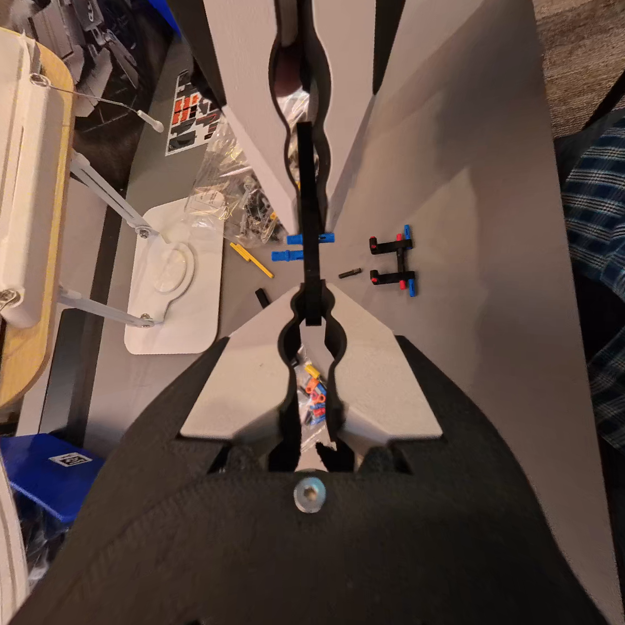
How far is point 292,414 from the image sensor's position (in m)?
0.08

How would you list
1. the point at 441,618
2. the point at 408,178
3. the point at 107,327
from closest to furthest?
1. the point at 441,618
2. the point at 408,178
3. the point at 107,327

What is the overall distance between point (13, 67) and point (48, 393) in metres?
0.44

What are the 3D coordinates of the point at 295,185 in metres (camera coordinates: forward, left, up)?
(0.122, 0.008, 0.059)

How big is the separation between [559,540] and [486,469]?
0.23 meters

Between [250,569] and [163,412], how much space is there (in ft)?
0.14

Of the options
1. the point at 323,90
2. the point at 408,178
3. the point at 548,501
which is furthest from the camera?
the point at 408,178

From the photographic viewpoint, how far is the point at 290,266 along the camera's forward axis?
0.30m

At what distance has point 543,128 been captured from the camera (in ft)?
0.76

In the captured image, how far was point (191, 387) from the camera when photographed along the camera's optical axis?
0.247ft

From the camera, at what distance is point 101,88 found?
39.9 cm

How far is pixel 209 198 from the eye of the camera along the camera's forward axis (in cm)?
33.6

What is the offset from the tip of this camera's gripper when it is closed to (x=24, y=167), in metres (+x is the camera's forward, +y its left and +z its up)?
(0.041, 0.212, 0.092)

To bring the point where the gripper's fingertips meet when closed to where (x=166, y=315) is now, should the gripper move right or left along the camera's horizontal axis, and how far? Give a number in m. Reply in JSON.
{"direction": "left", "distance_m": 0.199}

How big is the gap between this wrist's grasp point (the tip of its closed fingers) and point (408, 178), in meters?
0.20

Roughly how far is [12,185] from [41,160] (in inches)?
1.09

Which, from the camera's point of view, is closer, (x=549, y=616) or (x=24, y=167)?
(x=549, y=616)

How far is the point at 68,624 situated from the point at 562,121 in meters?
1.33

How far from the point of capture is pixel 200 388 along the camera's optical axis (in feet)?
0.25

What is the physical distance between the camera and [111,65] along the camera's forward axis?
404mm

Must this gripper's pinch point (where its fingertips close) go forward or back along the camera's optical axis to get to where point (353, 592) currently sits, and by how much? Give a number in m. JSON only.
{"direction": "back", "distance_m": 0.113}

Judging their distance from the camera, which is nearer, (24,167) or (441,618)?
(441,618)

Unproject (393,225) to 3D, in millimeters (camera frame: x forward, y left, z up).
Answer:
(268, -83, 89)

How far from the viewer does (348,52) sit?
10.2 cm

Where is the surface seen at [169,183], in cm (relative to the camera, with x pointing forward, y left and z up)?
(41.0, 22.4, 20.3)

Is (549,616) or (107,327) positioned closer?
(549,616)

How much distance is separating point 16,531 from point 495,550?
0.30 meters
